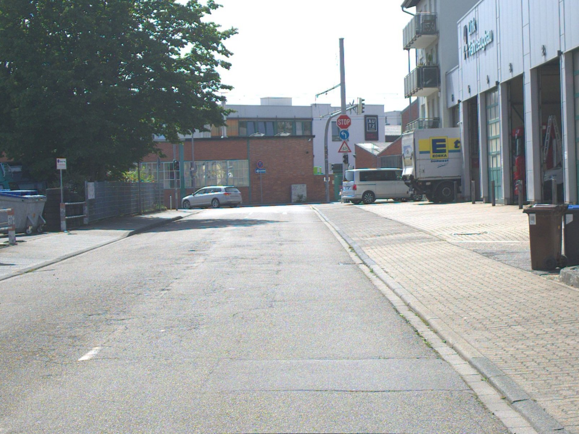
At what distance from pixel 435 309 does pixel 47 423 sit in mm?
6927

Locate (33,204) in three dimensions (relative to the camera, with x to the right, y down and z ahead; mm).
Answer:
(-7929, -394, 38514)

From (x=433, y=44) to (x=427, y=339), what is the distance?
61955 mm

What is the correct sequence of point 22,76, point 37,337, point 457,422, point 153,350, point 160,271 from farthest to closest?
point 22,76 > point 160,271 > point 37,337 > point 153,350 > point 457,422

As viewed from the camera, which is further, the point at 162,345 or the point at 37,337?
the point at 37,337

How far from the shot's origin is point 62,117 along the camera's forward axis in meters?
49.9

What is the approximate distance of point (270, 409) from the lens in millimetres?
8397

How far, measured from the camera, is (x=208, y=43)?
53253mm

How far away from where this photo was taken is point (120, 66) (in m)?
48.5

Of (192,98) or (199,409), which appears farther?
(192,98)

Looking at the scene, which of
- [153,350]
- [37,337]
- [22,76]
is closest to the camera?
[153,350]

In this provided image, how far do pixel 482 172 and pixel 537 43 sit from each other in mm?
16645

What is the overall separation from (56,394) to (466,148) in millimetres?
52374

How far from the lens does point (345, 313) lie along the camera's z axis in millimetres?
14356

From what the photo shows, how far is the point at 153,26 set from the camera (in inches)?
1977

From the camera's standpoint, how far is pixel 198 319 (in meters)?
14.0

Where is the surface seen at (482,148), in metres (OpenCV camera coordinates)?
(9.26, -3.24, 59.25)

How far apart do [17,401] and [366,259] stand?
15130 millimetres

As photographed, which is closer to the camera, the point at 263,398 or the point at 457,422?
the point at 457,422

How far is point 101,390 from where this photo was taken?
30.8ft

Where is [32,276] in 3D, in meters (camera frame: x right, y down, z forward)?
(-4.39, 1.01, 21.23)

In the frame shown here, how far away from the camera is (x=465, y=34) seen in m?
64.3

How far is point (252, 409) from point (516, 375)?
2216 mm
